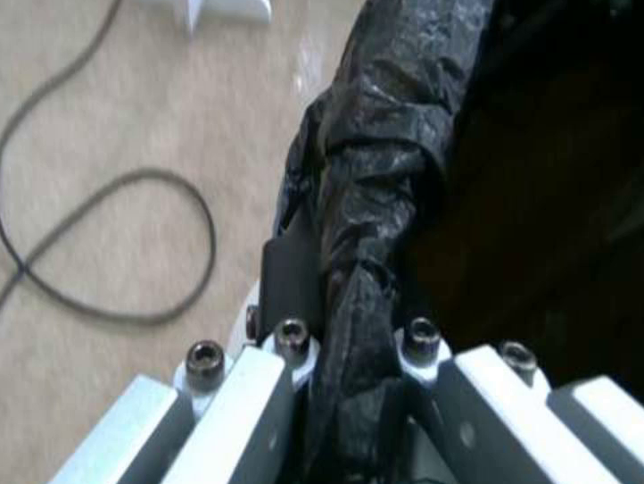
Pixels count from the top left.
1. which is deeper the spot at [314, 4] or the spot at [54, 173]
The spot at [314, 4].
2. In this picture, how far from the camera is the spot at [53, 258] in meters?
0.573 m.
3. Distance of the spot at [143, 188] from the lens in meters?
0.651 m.
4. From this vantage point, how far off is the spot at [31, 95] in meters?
0.698 m.
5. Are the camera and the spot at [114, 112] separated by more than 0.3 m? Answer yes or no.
Yes.
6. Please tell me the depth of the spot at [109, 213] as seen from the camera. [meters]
0.619 m.
